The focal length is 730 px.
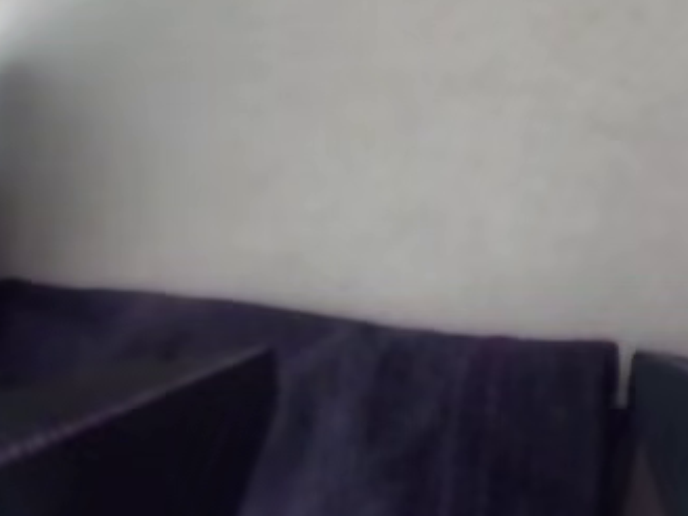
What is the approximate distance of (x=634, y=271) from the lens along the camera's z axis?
0.137m

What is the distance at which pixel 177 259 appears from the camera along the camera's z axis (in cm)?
19.6

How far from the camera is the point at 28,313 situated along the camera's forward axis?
19.2 cm

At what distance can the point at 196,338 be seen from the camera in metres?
0.167

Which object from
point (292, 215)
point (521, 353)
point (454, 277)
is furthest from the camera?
point (292, 215)

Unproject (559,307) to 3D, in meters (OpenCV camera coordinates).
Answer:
(0.043, 0.010, 0.142)

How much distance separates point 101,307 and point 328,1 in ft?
0.370

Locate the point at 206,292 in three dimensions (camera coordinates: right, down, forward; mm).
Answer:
(-36, 9, 185)

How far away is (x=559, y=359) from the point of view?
0.414 feet

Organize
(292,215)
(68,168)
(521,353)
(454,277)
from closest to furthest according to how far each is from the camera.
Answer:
1. (521,353)
2. (454,277)
3. (292,215)
4. (68,168)

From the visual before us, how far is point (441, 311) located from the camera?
6.04 inches

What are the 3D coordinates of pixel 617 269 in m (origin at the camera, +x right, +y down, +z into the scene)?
(0.055, 0.003, 0.139)

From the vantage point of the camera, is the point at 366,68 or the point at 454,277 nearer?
the point at 454,277

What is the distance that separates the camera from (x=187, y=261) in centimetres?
19.3

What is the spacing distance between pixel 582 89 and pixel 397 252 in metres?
0.058

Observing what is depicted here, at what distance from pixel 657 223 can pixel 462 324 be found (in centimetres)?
4.6

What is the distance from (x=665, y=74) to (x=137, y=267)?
5.87 inches

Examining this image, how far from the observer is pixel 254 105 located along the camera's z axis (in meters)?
0.207

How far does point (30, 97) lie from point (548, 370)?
9.43 inches

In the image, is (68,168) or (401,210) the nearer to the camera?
(401,210)

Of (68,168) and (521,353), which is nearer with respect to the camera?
(521,353)

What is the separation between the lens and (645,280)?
135 millimetres

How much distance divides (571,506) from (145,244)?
138 mm
